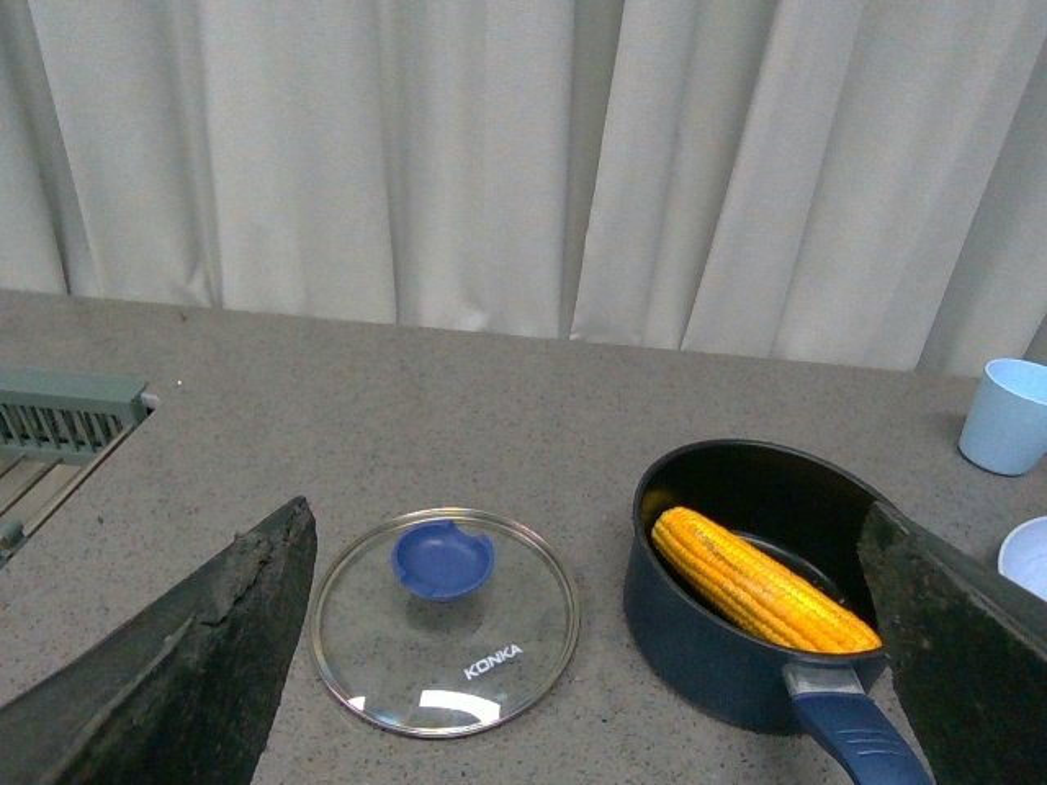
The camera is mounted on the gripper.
Input: Could you estimate the x, y, z coordinates of the lid relative to the camera? I'd like them in meters, and the axes are x right, y down, z forward.
Output: (-0.049, 0.138, 0.412)
Input: Measured from the camera, what are the coordinates of the grey grate along x right, y down, z forward? Please use meters.
Output: (-0.441, 0.012, 0.613)
